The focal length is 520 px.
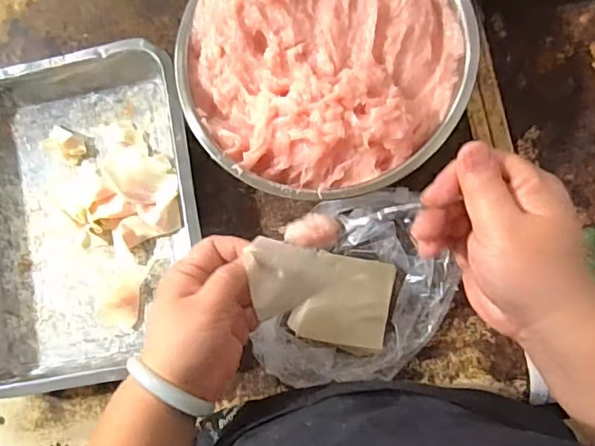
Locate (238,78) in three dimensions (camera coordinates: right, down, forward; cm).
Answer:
(-5.0, -11.8, 43.4)

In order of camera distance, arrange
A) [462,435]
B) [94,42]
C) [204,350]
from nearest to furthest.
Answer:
1. [462,435]
2. [204,350]
3. [94,42]

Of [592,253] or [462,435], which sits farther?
[592,253]

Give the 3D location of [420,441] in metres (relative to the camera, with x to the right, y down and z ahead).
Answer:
(0.059, 0.106, 0.255)

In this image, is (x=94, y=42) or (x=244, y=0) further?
(x=94, y=42)

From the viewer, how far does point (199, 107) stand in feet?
1.458

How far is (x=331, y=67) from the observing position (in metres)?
0.433

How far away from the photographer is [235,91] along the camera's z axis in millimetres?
438

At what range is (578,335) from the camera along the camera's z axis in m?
0.303

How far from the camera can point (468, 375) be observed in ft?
1.563

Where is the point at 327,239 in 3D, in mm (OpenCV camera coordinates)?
(18, 11, 345)

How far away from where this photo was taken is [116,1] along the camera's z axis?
54.6 centimetres

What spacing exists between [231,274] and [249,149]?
0.117m

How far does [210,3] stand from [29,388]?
1.231 feet

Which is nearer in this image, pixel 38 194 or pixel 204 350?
pixel 204 350

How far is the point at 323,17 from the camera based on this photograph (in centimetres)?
42.6

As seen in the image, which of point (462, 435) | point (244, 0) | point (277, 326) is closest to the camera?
point (462, 435)

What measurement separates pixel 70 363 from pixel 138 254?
0.121 metres

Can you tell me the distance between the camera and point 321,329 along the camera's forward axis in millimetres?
470

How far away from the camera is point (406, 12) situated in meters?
0.432

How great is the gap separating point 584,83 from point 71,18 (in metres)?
0.508

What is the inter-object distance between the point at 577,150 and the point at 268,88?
0.938 ft

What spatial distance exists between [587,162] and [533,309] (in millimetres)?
248
